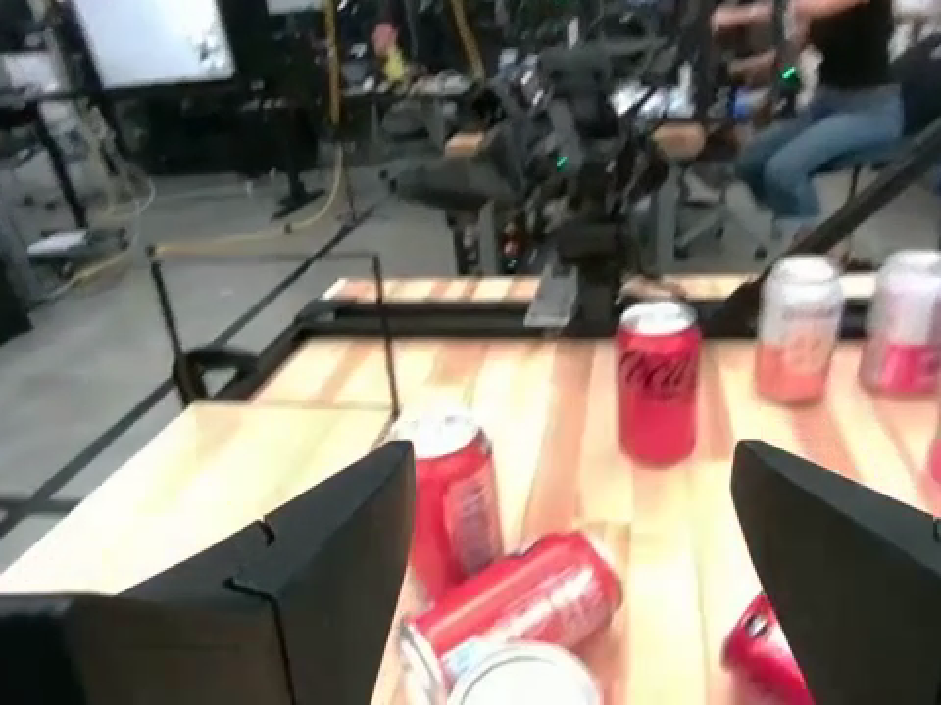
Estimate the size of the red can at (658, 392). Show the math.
Real size ~ 13.6 cm
Opposite edges: (658, 300), (658, 465)
Size in pixels = 465 - 300 = 165 px
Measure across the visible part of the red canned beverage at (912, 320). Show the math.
Real size ~ 13.6 cm
Opposite edges: (895, 393), (929, 251)
Size in pixels = sqrt((929 - 895)**2 + (393 - 251)**2) = 146 px
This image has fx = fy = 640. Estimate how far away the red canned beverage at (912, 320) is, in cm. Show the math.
Distance = focal length * real size / size in pixels = 640 * 13.6 / 146 = 59.6 cm
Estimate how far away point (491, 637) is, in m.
0.323
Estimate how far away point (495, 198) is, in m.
0.561
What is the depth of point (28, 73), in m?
3.056
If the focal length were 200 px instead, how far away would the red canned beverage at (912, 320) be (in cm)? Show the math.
Distance = focal length * real size / size in pixels = 200 * 13.6 / 146 = 18.6 cm
